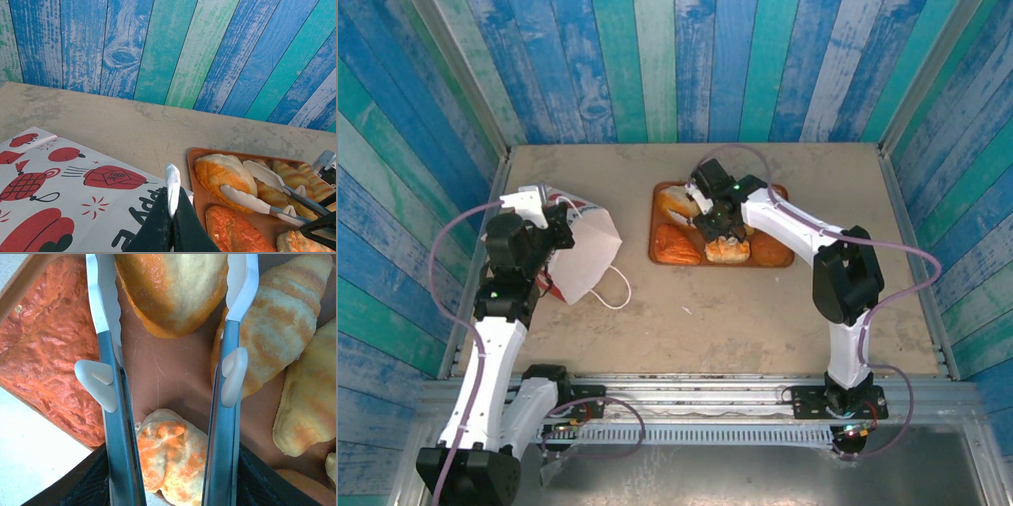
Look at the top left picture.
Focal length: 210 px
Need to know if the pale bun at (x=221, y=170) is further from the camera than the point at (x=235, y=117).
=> nope
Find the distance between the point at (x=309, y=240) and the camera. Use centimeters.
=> The point at (x=309, y=240) sits about 36.9 cm away.
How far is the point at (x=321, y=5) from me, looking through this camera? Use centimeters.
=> Close to 50.1 cm.
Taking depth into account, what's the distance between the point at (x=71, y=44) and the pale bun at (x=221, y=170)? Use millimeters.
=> It's about 446 mm.
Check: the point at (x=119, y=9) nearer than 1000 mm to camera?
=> yep
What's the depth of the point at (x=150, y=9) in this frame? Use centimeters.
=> Somewhere near 47.1 cm.
